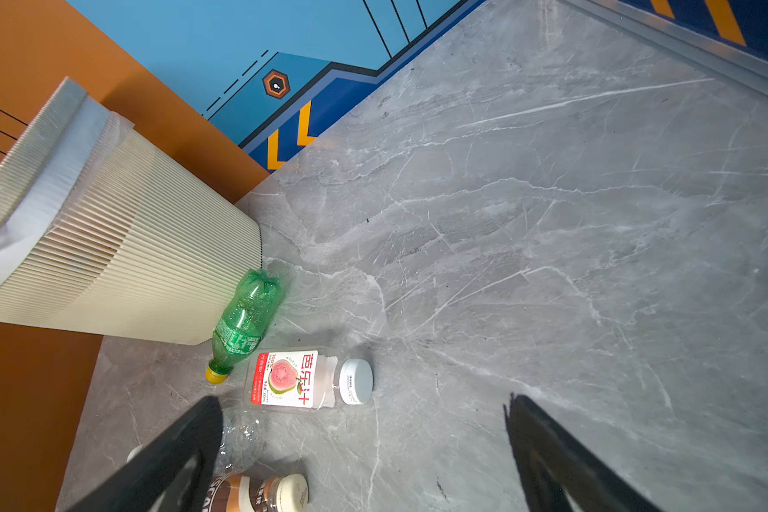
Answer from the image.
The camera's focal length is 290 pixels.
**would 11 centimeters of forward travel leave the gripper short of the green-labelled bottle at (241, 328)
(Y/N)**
Y

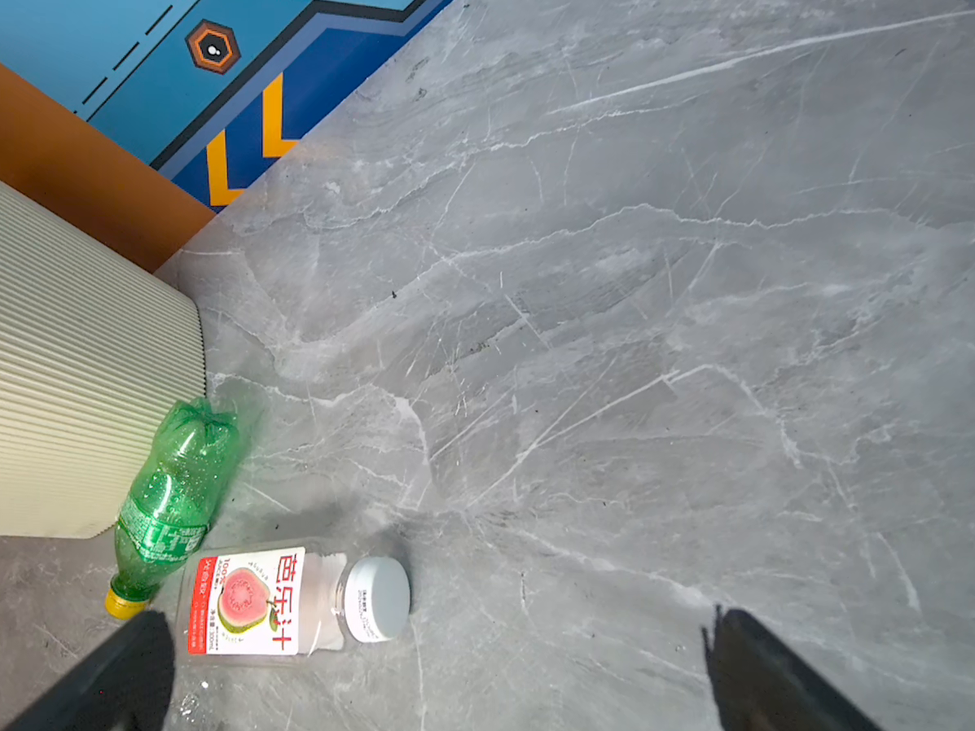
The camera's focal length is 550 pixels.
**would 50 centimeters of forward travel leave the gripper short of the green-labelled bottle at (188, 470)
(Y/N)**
N

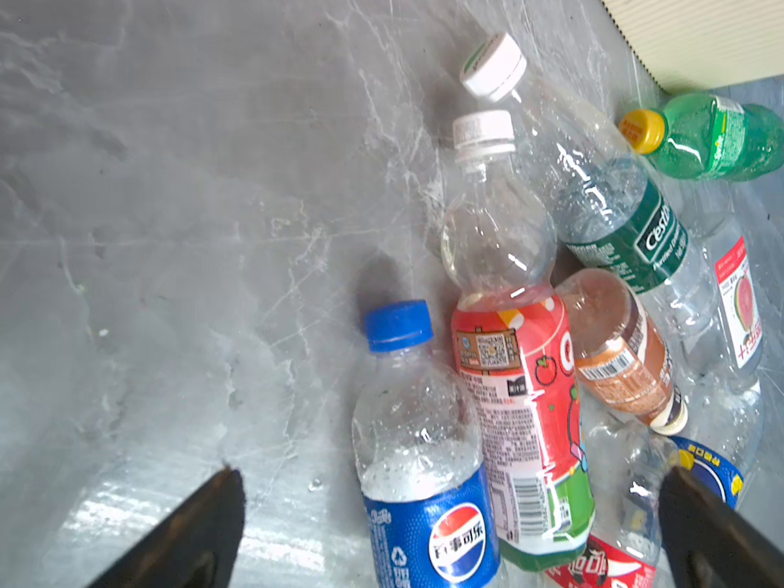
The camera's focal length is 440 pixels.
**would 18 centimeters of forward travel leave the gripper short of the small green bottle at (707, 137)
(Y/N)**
Y

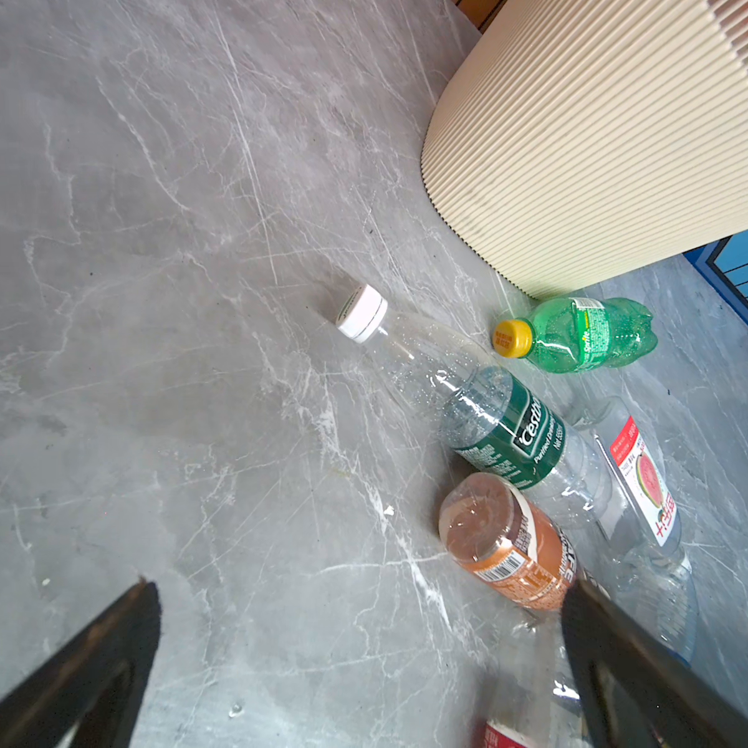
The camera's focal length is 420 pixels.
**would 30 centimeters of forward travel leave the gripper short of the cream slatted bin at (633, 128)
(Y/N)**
N

